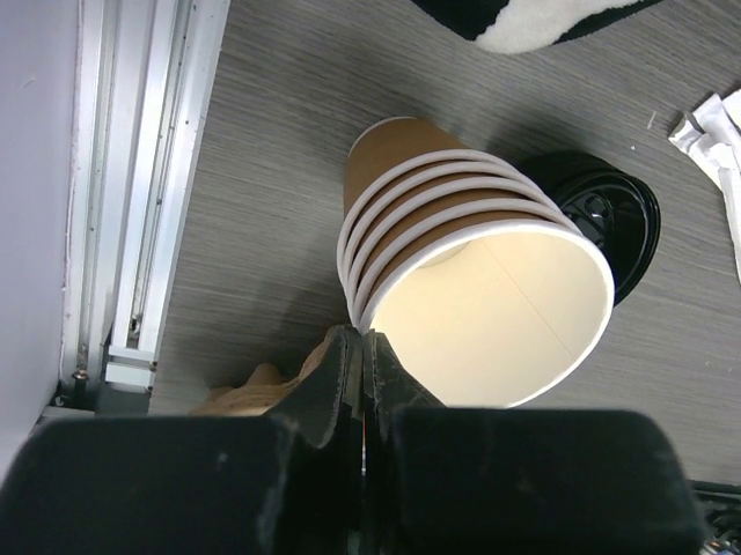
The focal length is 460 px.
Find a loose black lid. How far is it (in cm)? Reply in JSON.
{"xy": [608, 221], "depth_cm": 26.2}
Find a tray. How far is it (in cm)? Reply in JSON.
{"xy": [261, 392], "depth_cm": 29.3}
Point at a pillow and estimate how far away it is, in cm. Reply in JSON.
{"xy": [544, 17], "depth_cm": 21.2}
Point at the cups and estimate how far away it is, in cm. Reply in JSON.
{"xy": [463, 256], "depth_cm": 20.5}
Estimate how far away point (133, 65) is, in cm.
24.0
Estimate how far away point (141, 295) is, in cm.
31.5
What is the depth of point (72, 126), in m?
0.27
